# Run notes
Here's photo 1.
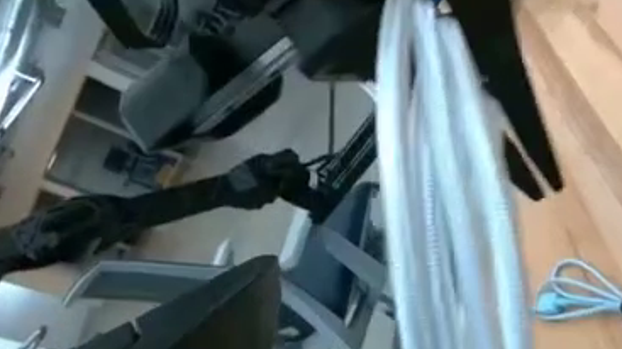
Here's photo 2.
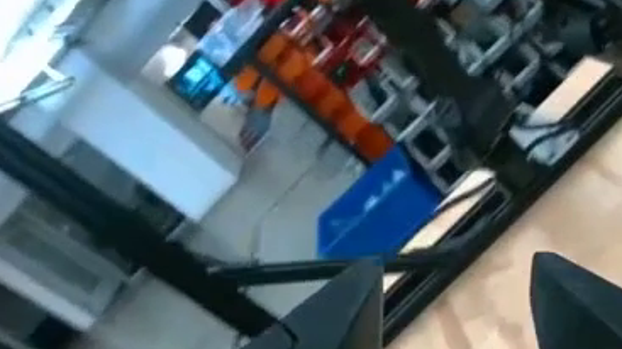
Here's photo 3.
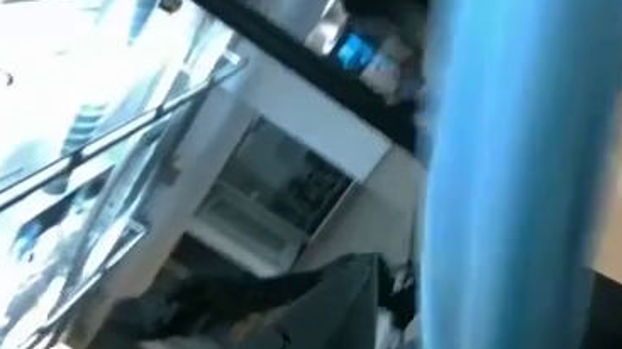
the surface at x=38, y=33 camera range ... 3.6 metres.
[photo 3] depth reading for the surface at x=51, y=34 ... 3.7 metres.
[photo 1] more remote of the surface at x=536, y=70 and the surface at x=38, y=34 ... The surface at x=38, y=34.
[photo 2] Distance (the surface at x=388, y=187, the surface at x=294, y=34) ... 0.8 metres.
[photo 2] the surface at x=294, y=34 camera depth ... 2.3 metres.
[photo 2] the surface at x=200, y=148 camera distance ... 5.3 metres.
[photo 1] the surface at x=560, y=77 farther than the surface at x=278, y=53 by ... 0.3 metres.
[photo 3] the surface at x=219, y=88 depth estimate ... 5.1 metres.
